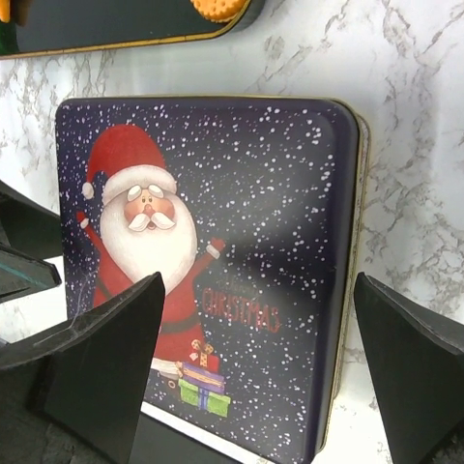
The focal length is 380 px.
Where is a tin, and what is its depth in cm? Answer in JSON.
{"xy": [230, 195], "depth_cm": 16.3}
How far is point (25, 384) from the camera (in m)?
0.063
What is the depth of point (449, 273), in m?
0.180
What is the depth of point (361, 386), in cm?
21.5
